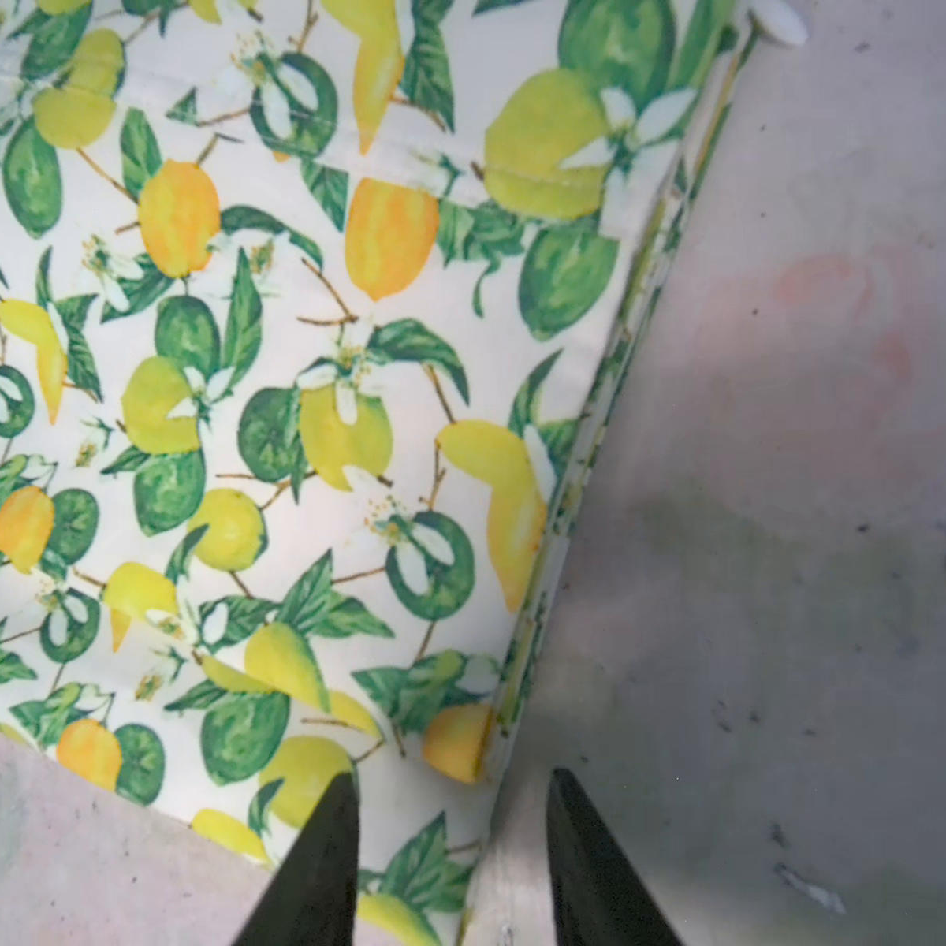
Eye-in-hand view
Can you see if the fabric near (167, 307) is left of the fingertips? Yep.
How far in the gripper's pointing direction does the fabric lie beyond the fingertips in centimeters? Tell me briefly. About 6.8 cm along the axis.
I want to point straight at the fabric. In my camera view, up or down? Tell me briefly. Needs to go up.
